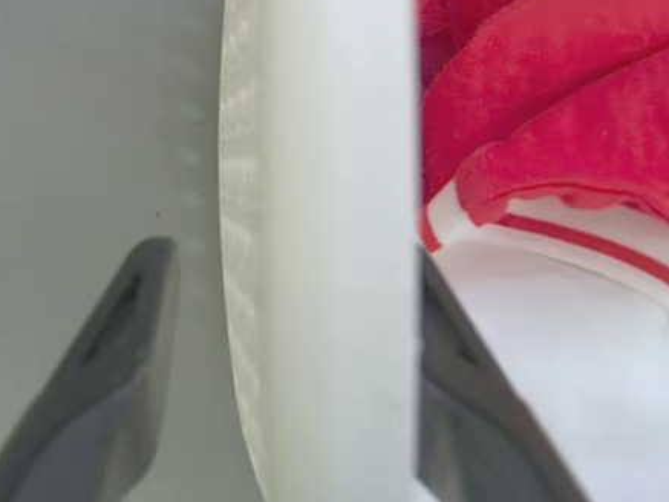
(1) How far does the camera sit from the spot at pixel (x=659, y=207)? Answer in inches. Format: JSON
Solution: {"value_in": 5.7}
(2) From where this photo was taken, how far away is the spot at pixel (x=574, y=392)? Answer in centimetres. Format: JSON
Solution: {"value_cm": 16.8}
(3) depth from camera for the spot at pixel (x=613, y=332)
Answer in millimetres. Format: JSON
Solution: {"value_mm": 166}
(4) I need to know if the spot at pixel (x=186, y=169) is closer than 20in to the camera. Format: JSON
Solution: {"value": true}
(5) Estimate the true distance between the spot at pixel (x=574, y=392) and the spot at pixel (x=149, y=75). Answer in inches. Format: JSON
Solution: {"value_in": 5.0}
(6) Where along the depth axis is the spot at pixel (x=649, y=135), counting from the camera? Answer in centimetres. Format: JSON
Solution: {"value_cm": 14.3}
